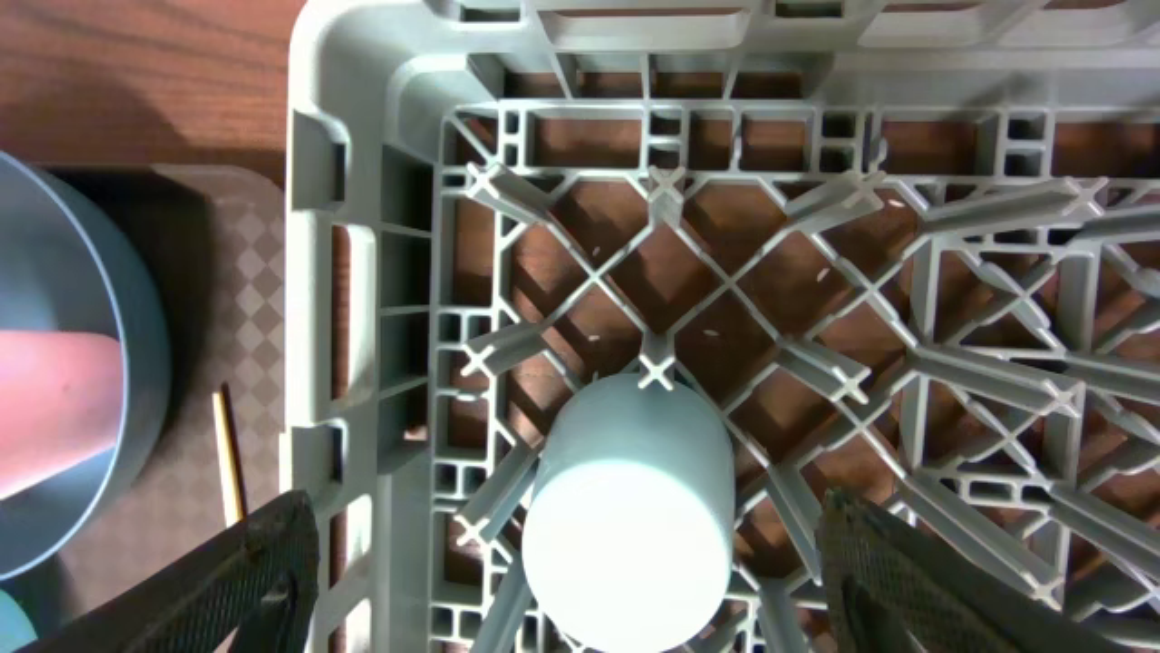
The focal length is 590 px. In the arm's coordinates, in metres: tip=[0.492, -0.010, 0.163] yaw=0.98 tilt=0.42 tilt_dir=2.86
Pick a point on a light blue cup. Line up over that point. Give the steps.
Light blue cup: pixel (75, 274)
Spot straight below the gripper: (608, 443)
Error right in the picture ≈ -0.280 m
Error up in the picture ≈ 0.051 m
Picture right, in the arm's axes = (cos(yaw), sin(yaw)) = (cos(0.98), sin(0.98)) = (0.557, 0.830)
Picture up, in the arm's axes = (-sin(yaw), cos(yaw)) = (-0.830, 0.557)
Move = error right × picture right + error up × picture up = -0.280 × (0.557, 0.830) + 0.051 × (-0.830, 0.557) = (-0.198, -0.204) m
Goal = tip + move = (0.492, -0.010) + (-0.198, -0.204) = (0.294, -0.214) m
Distance to move = √((-0.198)² + (-0.204)²) = 0.284 m
Already lined up (within 0.02 m)? 0.284 ≥ 0.02, so no
